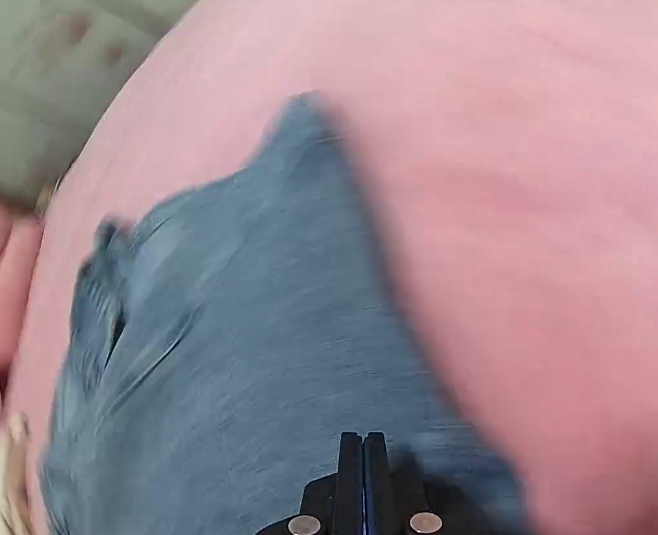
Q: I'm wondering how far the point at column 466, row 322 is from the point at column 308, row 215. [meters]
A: Around 0.092m.
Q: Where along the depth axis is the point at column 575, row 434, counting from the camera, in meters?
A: Around 0.091m.
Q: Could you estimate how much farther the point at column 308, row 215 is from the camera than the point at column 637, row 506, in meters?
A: Around 0.119m.
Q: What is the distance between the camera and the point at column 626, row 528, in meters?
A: Around 0.068m.
